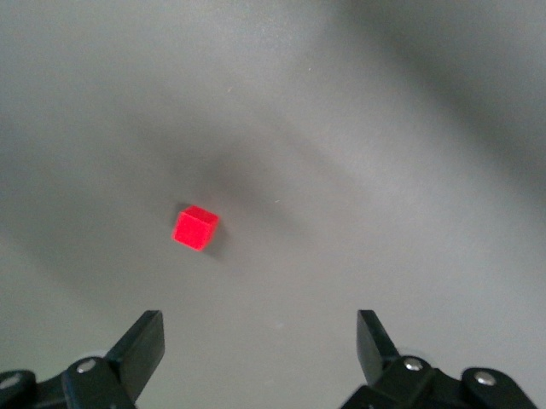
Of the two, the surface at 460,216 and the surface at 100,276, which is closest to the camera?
The surface at 460,216 sits closer.

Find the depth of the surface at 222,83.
Maybe 37.2 centimeters.

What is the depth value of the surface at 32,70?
It's roughly 39.8 centimeters from the lens.

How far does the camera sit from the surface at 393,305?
That's 40.1 centimeters.

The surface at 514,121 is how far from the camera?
Somewhere near 34.5 centimeters.

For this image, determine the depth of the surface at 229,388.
It's about 45.4 centimeters away.

